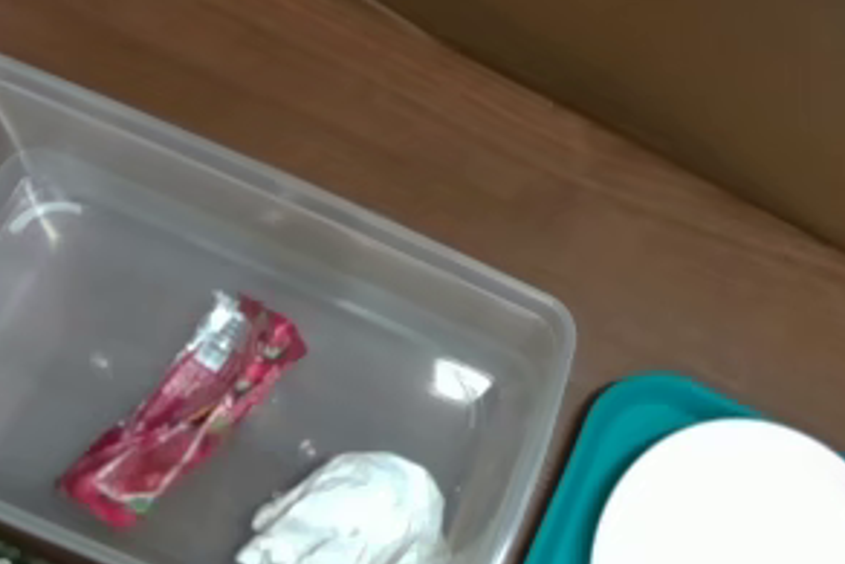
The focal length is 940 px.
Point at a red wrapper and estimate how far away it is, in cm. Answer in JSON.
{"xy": [244, 345], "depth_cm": 47.9}
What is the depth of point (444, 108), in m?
0.583
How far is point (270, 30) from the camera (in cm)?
57.7
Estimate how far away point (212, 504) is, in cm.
48.5
